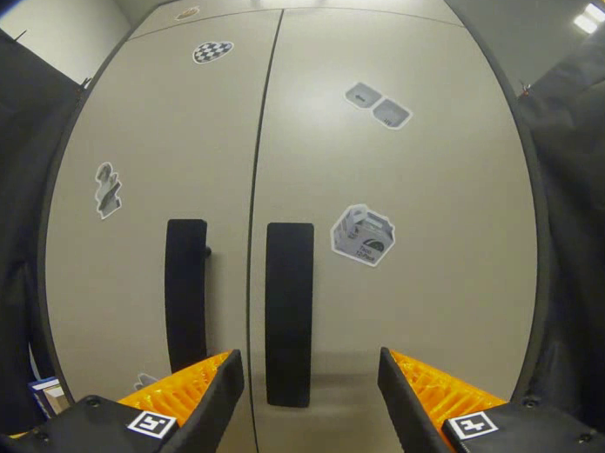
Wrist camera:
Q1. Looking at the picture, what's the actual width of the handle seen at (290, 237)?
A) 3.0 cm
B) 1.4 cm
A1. A) 3.0 cm

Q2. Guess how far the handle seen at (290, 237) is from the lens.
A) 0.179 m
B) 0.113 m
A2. A) 0.179 m

